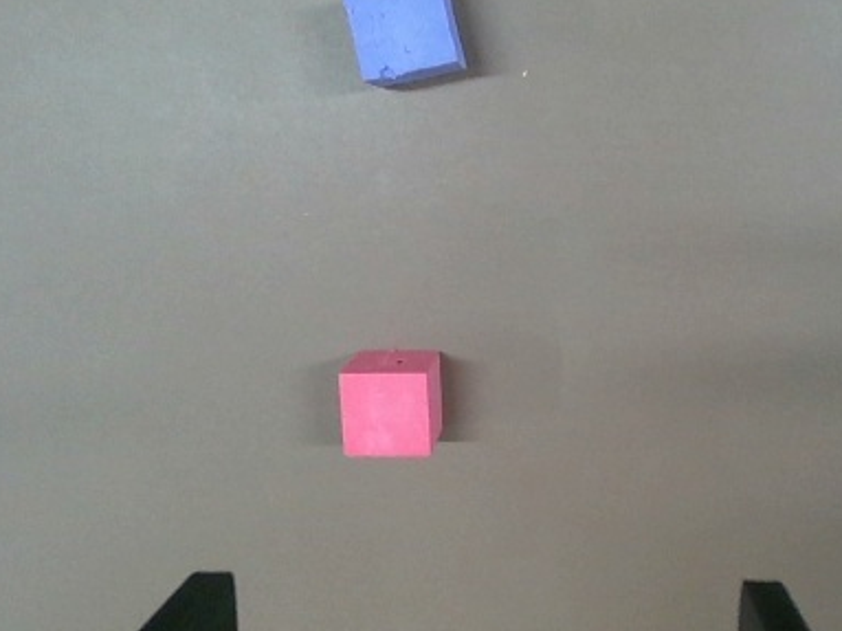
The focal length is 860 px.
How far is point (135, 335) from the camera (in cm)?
62.5
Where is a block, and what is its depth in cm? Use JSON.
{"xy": [407, 42], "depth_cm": 53.0}
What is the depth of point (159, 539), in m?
0.654
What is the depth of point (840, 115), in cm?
59.0
